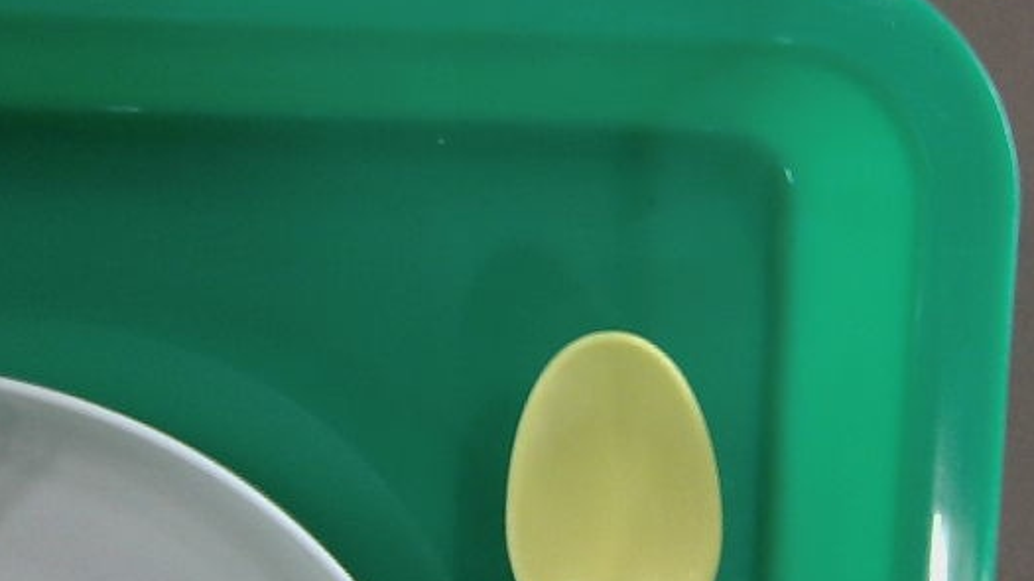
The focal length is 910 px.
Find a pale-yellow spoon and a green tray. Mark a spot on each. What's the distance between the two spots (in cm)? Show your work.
Pale-yellow spoon: pixel (615, 513), depth ≈ 15.0 cm
Green tray: pixel (274, 190), depth ≈ 16.1 cm
Offset in the image plane ≈ 8.0 cm
Depth offset = 16.1 − 15.0 = 1.1 cm
Total distance = √(offset in the image plane² + depth offset²) = √(8.0² + 1.1²) = 8.1 cm
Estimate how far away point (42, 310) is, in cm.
16.1
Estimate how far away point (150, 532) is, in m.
0.155
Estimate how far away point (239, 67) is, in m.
0.152
